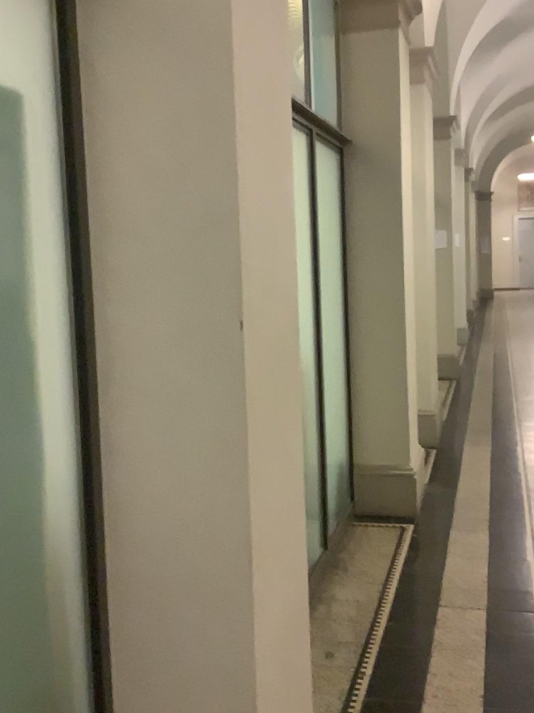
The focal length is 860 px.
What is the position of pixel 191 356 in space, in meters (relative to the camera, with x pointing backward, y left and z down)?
(-1.81, 0.16, 0.00)

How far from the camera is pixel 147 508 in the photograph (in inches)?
74.2

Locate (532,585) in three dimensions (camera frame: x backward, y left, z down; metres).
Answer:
(-3.89, -1.19, 1.03)

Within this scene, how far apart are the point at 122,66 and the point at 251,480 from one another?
2.97 ft

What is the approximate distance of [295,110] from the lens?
3902mm

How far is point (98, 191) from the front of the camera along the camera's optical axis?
1802 mm

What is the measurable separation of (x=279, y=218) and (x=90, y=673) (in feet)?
3.53

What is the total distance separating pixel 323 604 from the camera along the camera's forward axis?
3.80 metres

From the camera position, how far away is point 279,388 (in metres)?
1.98

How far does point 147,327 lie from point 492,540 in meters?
3.12

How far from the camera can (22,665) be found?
165 centimetres

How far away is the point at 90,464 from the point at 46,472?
0.16m

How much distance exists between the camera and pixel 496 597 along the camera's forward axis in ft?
12.4

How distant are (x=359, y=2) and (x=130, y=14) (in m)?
3.30

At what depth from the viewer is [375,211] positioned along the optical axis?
4.93m

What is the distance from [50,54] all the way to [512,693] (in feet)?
8.27

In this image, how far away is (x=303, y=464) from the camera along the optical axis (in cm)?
276

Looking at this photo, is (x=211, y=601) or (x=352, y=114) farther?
(x=352, y=114)

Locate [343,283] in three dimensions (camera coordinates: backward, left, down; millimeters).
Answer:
(-4824, -434, -411)
